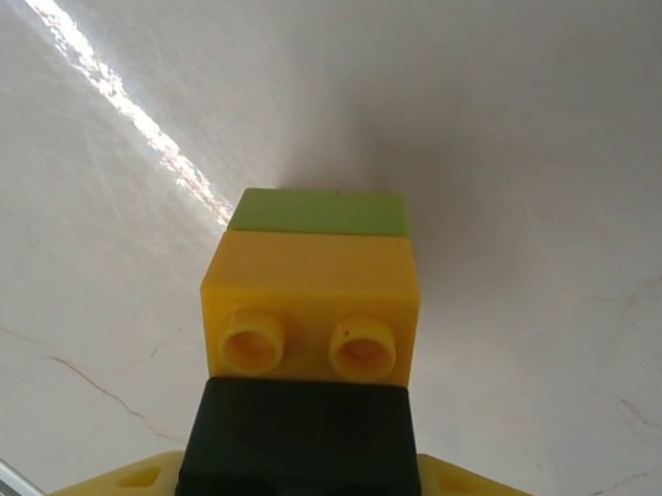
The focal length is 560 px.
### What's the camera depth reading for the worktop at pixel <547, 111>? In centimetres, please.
14.1 centimetres

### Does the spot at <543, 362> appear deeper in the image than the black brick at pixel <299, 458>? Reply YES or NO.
YES

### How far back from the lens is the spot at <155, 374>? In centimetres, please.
18.9 centimetres

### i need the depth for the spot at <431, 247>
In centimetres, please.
15.9 centimetres

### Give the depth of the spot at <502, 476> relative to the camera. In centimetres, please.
20.0 centimetres

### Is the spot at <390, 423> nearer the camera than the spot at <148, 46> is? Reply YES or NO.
YES

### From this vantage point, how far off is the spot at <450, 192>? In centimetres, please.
15.1 centimetres

